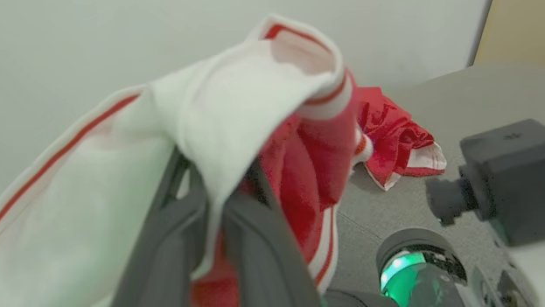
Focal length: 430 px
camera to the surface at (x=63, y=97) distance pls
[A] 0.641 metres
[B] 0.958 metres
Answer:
[A] 0.641 metres
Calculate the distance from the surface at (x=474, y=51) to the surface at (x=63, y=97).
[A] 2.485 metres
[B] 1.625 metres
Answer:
[B] 1.625 metres
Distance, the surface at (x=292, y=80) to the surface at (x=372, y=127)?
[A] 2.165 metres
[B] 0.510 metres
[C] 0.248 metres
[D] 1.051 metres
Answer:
[B] 0.510 metres
